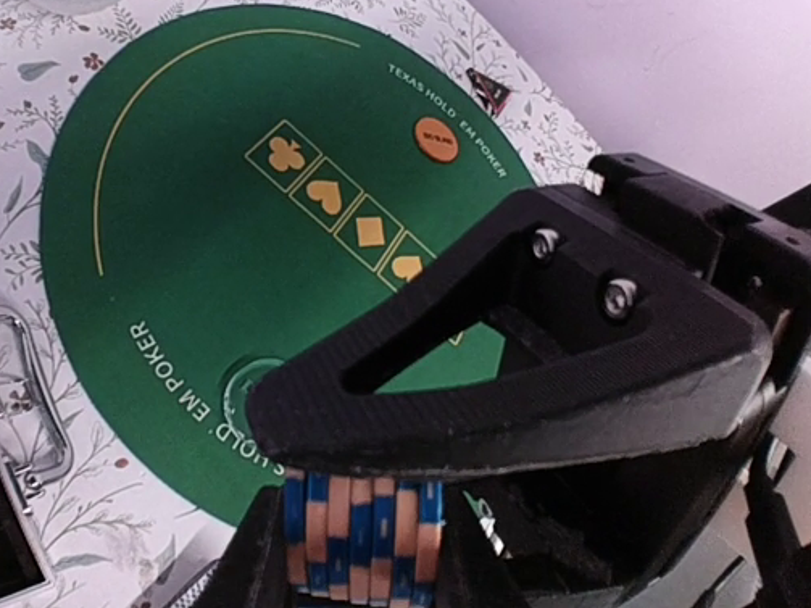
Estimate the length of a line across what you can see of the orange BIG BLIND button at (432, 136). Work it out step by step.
Real size ≈ 5.0 cm
Edge pixels: (418, 122), (455, 159)
Size in pixels = √((455 - 418)² + (159 - 122)²) = 52 px
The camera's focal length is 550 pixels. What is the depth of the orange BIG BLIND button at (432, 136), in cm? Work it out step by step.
Depth = focal length · real size / size in pixels = 550 · 5.0 / 52 = 52.9 cm
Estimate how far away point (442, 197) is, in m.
0.49
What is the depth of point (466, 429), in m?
0.07
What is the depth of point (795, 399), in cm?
8.4
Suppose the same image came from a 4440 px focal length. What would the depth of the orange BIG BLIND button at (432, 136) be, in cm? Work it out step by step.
Depth = focal length · real size / size in pixels = 4440 · 5.0 / 52 = 426.9 cm
